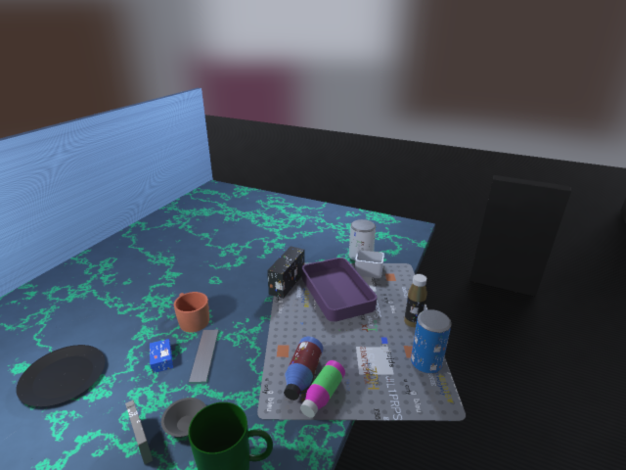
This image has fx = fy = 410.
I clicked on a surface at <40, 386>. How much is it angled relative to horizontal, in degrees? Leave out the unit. 0
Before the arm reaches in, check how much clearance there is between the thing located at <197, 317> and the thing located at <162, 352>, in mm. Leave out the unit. 52
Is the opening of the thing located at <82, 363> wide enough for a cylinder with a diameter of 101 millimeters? Yes.
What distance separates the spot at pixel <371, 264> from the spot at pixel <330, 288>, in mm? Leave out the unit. 134
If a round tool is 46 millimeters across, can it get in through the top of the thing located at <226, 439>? Yes.
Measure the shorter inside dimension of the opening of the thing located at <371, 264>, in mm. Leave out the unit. 54
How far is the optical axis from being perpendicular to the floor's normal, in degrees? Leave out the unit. 30
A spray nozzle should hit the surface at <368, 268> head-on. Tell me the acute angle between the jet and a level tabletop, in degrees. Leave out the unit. 0
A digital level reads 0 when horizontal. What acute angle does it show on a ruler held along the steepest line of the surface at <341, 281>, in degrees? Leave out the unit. 0
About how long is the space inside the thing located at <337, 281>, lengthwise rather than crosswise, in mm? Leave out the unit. 201
